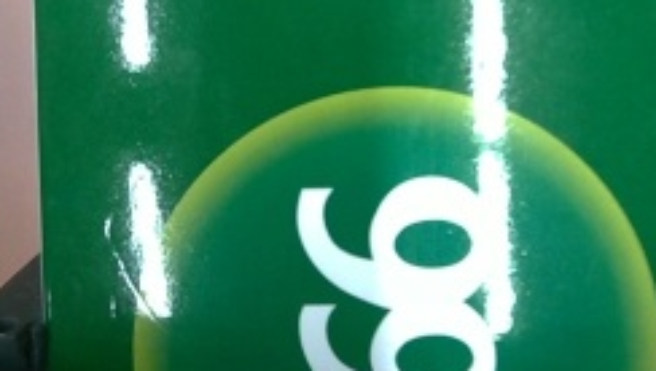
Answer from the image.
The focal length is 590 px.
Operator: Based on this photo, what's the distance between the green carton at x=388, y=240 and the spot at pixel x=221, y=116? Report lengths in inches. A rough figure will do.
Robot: 1
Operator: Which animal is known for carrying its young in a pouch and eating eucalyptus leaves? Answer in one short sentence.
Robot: The koala carries its young in a pouch and eats eucalyptus leaves.
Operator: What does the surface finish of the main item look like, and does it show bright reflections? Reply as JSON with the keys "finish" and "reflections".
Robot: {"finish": "glossy", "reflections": true}
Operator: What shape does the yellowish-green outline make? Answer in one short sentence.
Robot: It makes a curved arc, like part of a circle.
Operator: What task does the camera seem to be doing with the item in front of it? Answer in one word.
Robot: Inspecting
